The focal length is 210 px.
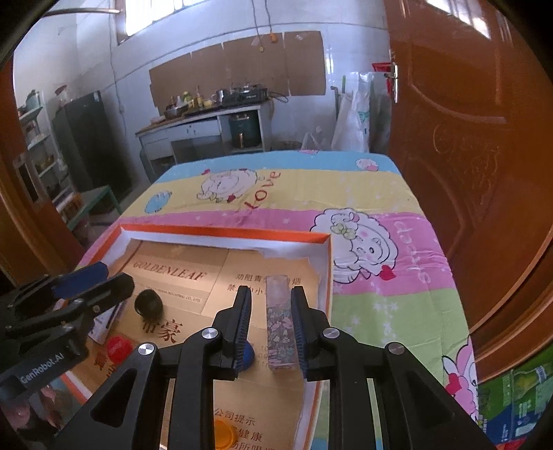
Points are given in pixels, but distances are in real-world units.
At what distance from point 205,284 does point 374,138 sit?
5.246 ft

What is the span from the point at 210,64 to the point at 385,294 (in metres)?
2.255

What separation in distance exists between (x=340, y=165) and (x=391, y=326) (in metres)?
0.311

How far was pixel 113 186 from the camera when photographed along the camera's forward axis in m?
2.131

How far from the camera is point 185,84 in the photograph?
1620 millimetres

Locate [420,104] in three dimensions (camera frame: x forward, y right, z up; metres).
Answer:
(0.482, 0.495, 0.445)

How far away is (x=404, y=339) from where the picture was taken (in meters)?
0.141

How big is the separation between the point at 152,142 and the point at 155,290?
1.935 meters

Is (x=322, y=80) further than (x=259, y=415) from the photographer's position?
Yes

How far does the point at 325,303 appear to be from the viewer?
16.1 centimetres

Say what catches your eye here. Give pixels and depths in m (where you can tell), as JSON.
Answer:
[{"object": "long floral-patterned block", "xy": [280, 322], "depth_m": 0.151}, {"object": "orange cap", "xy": [225, 433]}, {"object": "black cap", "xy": [149, 303], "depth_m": 0.178}, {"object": "striped cartoon-sheep cloth", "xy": [363, 208], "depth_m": 0.278}, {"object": "white card", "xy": [105, 324], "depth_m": 0.163}]

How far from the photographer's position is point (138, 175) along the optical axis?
7.907 feet

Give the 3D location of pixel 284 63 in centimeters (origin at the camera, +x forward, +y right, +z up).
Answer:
(143.5, 10.3, 154.6)

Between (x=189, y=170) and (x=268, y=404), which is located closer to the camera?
(x=268, y=404)

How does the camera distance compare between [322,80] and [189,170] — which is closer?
[189,170]

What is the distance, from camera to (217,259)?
0.230 metres

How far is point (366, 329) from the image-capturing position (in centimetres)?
15.7

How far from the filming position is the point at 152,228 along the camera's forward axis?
250mm
